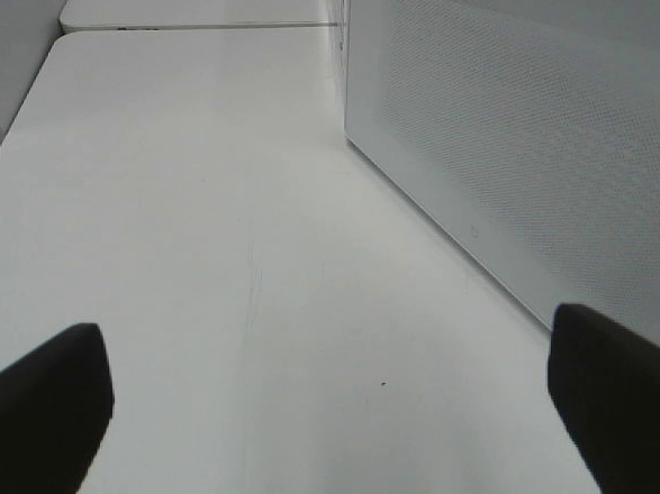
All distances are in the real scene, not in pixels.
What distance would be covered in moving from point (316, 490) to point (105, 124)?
413mm

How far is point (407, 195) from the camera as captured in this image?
1.632ft

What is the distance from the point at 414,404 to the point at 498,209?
5.76 inches

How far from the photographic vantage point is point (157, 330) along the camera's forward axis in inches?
16.56

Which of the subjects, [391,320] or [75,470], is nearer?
[75,470]

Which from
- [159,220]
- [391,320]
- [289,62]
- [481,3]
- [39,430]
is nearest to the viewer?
[39,430]

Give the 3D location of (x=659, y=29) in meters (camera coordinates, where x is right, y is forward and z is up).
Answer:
(0.142, 0.236, 0.094)

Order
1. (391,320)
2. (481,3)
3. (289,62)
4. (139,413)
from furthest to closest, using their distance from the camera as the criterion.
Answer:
(289,62), (391,320), (139,413), (481,3)

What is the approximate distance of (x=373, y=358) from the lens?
0.41 meters

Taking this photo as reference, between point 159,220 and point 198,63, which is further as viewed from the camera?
point 198,63

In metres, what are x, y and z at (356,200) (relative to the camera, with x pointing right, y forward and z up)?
(0.024, 0.498, 0.042)

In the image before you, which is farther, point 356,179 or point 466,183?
point 356,179

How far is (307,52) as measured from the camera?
640 millimetres

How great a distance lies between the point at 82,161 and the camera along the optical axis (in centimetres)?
53.3

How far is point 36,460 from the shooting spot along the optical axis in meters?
0.10

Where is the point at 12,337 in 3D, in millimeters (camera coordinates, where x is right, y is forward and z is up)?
(-233, 418, -66)

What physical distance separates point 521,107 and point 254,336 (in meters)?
0.24

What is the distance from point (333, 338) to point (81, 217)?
0.821 ft

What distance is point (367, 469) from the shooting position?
1.178ft

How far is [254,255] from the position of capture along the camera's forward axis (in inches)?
18.18

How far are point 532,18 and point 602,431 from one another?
0.25 meters

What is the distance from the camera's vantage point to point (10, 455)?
8.8cm

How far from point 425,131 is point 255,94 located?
0.807 feet
